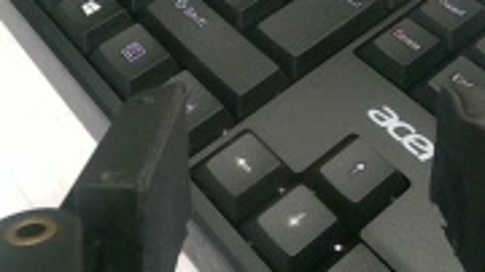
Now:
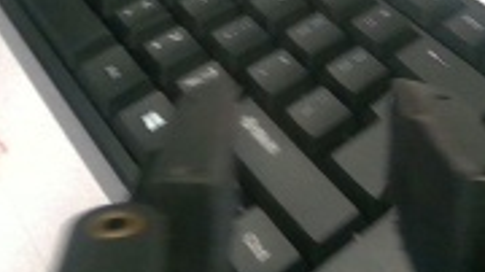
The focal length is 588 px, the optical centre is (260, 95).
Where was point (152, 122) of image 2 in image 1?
[89, 8]
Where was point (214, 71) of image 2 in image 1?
out of view
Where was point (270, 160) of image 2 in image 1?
[199, 32]
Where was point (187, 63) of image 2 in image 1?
out of view
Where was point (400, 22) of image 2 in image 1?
out of view
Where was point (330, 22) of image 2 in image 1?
out of view
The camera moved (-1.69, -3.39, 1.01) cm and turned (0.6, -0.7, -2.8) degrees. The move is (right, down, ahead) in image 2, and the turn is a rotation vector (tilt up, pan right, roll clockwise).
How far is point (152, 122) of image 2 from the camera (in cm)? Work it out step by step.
In image 1: (89, 8)
Lens distortion: small
Without the rotation = (89, 8) rotated by (-0.6, 0.7, 2.8) degrees = (101, 7)
Parallax in y = 7 - 122 = -115 px
Pixels from centre = 7 - 95 = -88 px
Depth = (focal length * move down - pixels from centre * move ahead) / parallax = (588 * (-3.39) - (-88) * 1.01) / (-115) = (-1993.32 - (-88.88)) / (-115) = -1904.44 / (-115) = 16.6 cm
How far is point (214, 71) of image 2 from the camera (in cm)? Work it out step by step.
In image 1: out of view, so can't triangulate
Depth: about 17.5 cm
